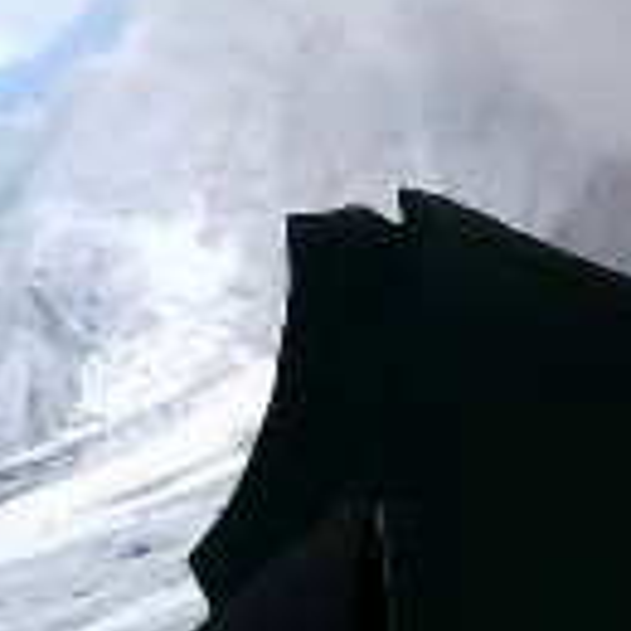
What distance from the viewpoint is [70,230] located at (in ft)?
1.529

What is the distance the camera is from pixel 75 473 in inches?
18.26

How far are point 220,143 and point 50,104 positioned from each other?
0.229 feet

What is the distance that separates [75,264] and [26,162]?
44mm

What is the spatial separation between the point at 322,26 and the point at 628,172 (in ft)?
0.535

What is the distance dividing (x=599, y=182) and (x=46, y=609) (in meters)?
0.312

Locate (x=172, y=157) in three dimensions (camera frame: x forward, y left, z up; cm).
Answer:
(48.2, 5.9, 6.5)

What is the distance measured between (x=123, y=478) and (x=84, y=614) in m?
0.056

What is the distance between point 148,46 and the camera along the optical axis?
0.480 m

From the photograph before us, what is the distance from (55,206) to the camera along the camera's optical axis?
464 mm

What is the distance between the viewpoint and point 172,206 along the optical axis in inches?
18.91

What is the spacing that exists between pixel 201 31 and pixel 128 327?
4.98 inches

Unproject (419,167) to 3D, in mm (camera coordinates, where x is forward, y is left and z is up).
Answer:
(518, -46, 66)

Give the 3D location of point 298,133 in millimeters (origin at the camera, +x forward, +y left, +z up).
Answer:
(500, 7, 78)

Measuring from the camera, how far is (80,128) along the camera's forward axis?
0.469 metres

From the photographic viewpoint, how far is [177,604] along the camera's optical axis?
0.476m

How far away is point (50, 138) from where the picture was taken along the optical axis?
18.32 inches

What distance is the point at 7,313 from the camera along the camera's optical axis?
1.499ft
